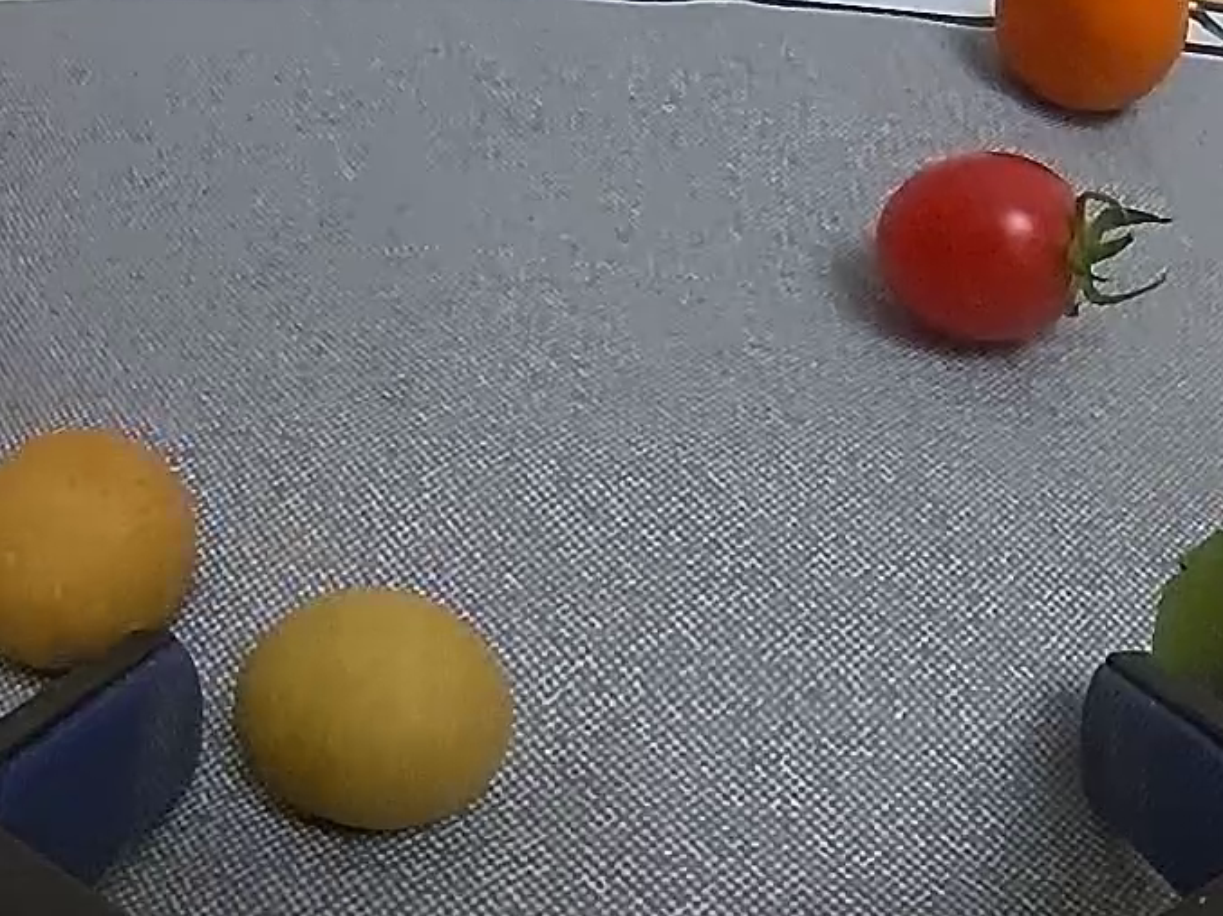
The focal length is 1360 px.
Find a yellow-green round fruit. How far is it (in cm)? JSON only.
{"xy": [371, 709], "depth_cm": 13.0}
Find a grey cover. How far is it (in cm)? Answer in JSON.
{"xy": [802, 579], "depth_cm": 16.5}
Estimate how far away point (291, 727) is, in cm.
13.1
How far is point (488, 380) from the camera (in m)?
0.191
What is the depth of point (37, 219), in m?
0.219
